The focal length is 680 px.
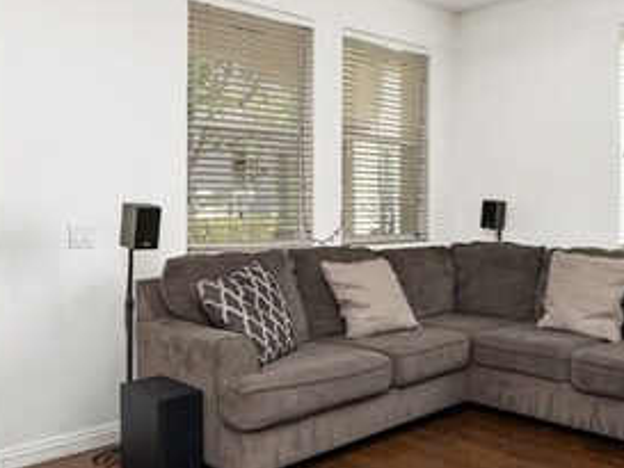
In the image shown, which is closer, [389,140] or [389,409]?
[389,409]

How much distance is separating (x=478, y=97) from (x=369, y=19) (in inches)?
43.5

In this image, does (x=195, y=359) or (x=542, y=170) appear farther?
(x=542, y=170)

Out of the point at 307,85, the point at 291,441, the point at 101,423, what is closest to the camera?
the point at 291,441

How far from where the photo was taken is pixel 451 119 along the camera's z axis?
212 inches

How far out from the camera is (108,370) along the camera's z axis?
12.4ft

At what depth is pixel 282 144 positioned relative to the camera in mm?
4376

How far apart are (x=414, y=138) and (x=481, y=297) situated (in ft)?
4.62

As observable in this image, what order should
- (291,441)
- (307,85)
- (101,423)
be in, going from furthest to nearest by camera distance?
(307,85)
(101,423)
(291,441)

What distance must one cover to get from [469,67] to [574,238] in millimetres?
1660

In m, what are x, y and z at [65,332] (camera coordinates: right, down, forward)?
(-1.18, 0.47, 3.64)

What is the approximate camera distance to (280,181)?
439cm

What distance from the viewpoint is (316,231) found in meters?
4.55

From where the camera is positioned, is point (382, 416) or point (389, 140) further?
point (389, 140)

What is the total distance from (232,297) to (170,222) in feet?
2.53

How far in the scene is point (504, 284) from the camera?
14.5 feet

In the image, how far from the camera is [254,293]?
136 inches

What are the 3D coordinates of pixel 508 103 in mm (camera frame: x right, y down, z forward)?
(1511, -997, 4934)

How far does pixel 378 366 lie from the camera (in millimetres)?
3406

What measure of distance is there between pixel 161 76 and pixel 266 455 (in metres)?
2.08

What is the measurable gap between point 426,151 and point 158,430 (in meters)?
3.06

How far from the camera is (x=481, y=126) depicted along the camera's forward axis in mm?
5162

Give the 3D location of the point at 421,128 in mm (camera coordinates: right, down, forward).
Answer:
(883, -834, 5217)
